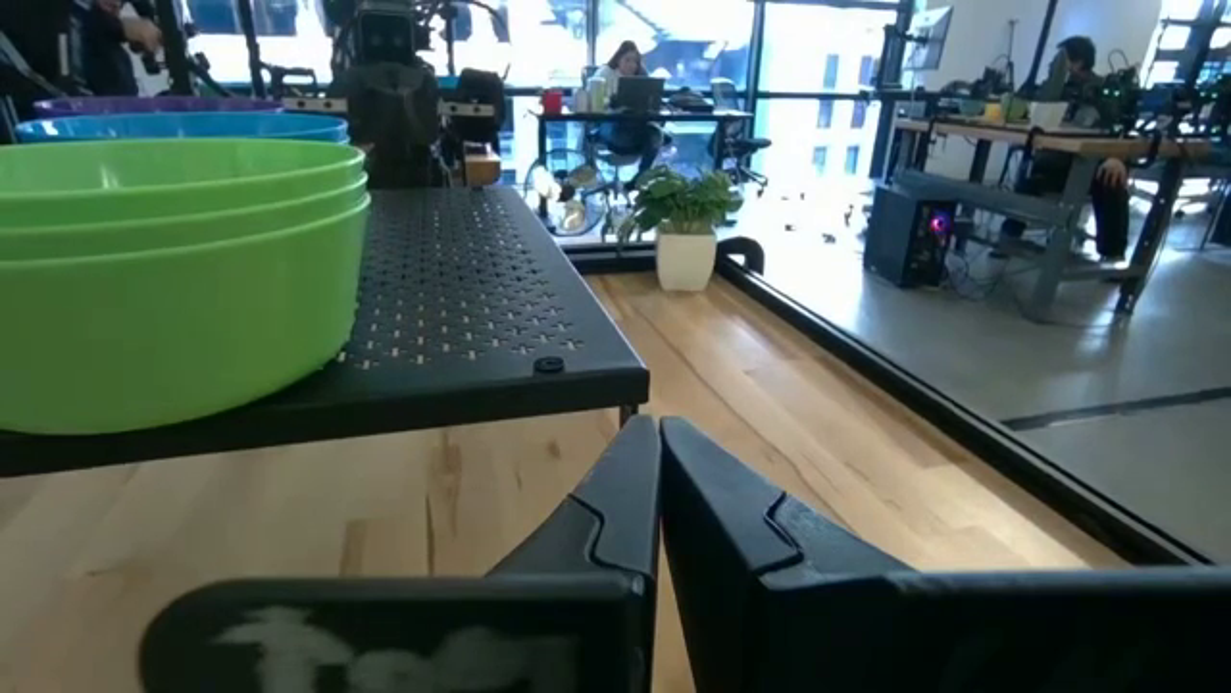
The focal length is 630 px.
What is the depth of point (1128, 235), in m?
3.136
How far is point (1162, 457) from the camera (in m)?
1.972
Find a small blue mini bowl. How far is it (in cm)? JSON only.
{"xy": [66, 126], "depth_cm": 25.9}
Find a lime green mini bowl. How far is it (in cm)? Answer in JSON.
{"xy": [143, 233], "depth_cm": 12.2}
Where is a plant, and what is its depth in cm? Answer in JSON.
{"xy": [681, 205], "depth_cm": 66.8}
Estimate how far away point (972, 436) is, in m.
0.432
